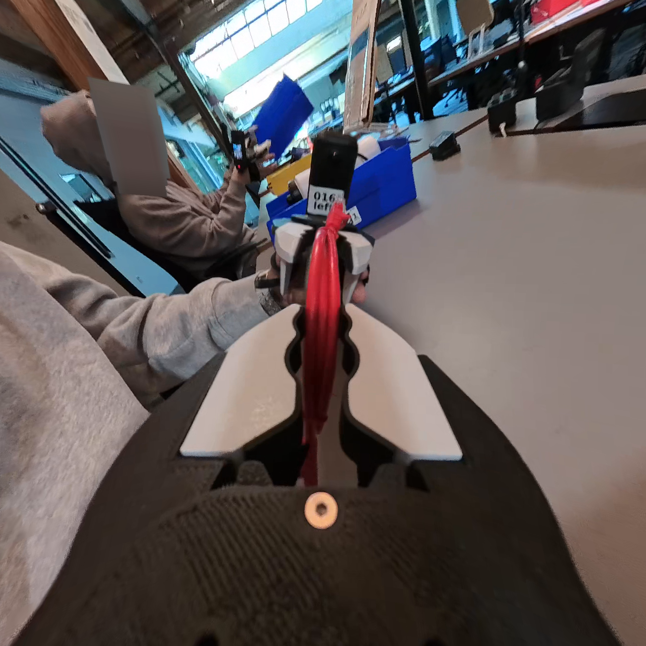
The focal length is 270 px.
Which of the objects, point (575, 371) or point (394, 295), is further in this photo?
point (394, 295)

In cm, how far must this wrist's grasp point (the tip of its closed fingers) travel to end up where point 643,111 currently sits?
55.3

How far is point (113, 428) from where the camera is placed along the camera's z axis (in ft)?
0.878

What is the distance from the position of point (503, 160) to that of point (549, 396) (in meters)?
0.458

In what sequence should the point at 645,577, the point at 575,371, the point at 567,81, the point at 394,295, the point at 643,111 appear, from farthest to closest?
1. the point at 567,81
2. the point at 643,111
3. the point at 394,295
4. the point at 575,371
5. the point at 645,577

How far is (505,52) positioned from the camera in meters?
1.733

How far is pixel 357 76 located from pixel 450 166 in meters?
0.856

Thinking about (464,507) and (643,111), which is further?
(643,111)

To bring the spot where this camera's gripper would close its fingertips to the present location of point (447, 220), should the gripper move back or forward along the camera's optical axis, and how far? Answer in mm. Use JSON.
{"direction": "forward", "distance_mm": 247}

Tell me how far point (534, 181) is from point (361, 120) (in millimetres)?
947

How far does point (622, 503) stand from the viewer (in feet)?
0.403

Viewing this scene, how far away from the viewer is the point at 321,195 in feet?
0.977

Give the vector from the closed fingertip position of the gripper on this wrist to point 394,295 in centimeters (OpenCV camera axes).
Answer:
(8.5, -2.5, 17.5)

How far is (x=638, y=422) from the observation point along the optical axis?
0.140m

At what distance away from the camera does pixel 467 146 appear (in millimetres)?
600

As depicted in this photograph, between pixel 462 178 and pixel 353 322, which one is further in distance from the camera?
pixel 462 178

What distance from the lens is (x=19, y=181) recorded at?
293.5cm

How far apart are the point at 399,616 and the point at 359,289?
0.254 m

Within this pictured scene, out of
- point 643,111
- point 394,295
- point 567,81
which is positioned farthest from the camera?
point 567,81

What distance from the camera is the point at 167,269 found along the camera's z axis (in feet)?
3.488

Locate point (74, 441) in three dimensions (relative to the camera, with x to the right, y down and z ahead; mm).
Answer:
(-226, 108, 247)

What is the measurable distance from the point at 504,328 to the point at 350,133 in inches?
51.91

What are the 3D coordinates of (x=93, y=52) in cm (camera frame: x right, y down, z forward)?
(-109.9, -129.5, 129.7)

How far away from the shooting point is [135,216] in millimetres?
887

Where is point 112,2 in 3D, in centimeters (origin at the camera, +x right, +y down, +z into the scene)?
(-289.4, -441.2, 372.7)

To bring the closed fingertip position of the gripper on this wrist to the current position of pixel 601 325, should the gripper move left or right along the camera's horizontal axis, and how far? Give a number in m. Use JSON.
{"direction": "right", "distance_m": 0.190}

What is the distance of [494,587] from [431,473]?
0.020m
